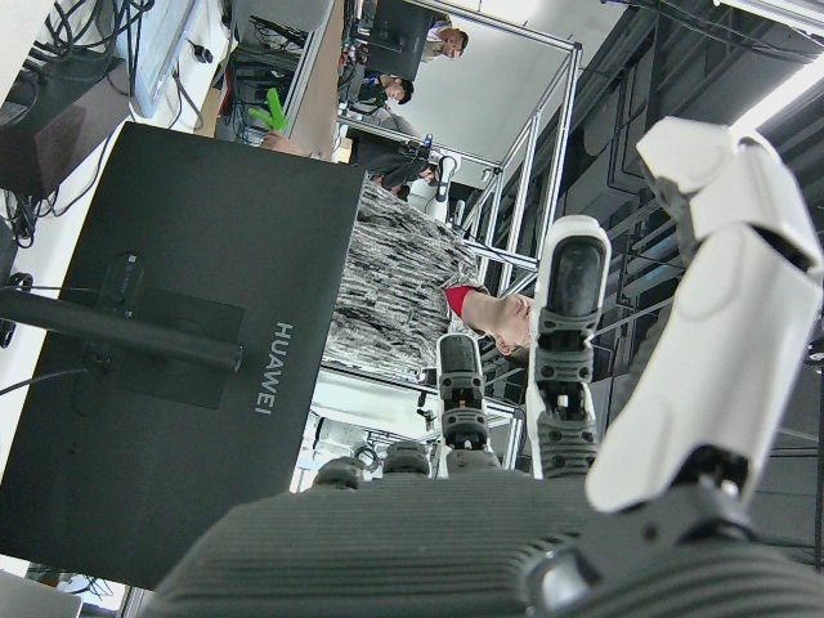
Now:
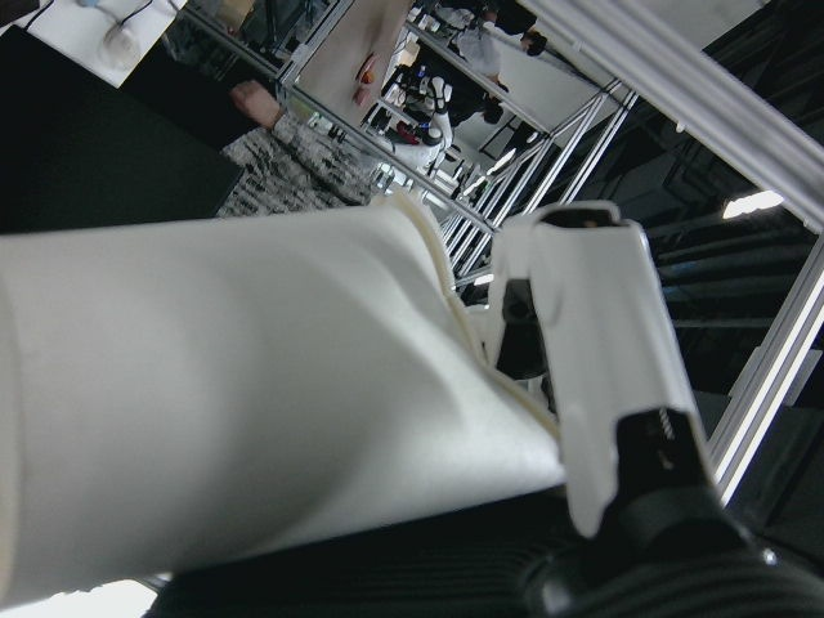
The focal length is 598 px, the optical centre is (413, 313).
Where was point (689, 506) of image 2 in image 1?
on the gripper
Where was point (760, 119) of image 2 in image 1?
out of view
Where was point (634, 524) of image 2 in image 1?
on the gripper
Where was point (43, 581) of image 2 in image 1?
out of view
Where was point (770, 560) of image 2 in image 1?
on the gripper
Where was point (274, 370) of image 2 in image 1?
out of view
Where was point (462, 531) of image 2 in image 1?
out of view
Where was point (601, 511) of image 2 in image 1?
on the gripper
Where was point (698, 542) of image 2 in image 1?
on the gripper
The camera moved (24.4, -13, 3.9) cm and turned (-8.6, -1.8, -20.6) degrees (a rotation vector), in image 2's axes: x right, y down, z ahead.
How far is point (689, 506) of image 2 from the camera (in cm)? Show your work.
Same point in image 1: it moves with the camera, so can't triangulate
Depth ~ 8.8 cm
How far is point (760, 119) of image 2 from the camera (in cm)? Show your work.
Same point in image 1: out of view, so can't triangulate
Depth ~ 60.0 cm
